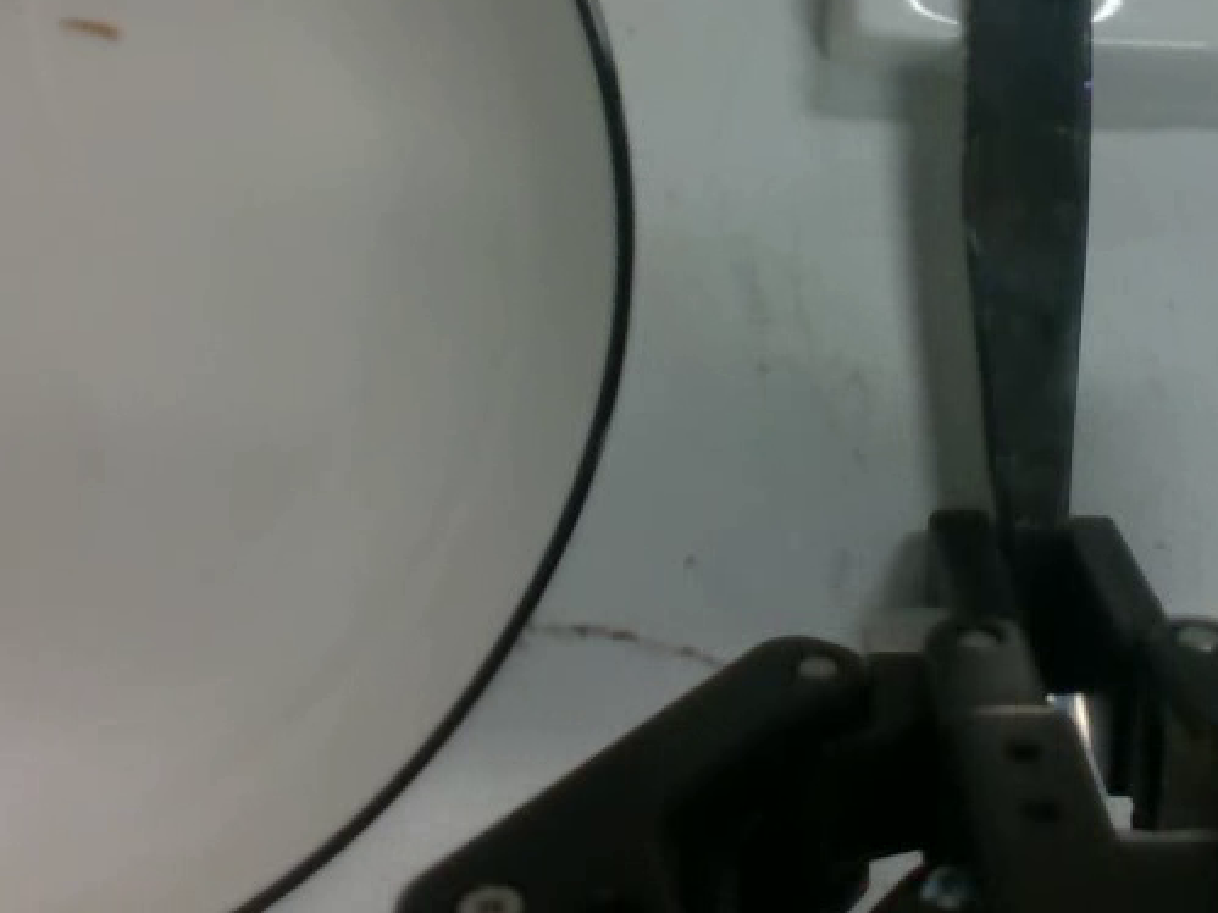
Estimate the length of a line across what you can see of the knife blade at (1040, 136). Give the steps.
Real size ~ 1.6 cm
Edges: (962, 136), (1089, 136)
Apparent size = 1089 - 962 = 127 px
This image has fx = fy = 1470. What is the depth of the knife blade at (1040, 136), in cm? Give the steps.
Distance from the camera = focal length * real size / apparent size = 1470 * 1.6 / 127 = 18.5 cm
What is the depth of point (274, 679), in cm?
19.2
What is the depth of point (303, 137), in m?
0.20
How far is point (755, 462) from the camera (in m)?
0.20
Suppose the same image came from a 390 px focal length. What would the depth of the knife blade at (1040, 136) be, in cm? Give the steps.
Distance from the camera = focal length * real size / apparent size = 390 * 1.6 / 127 = 4.9 cm
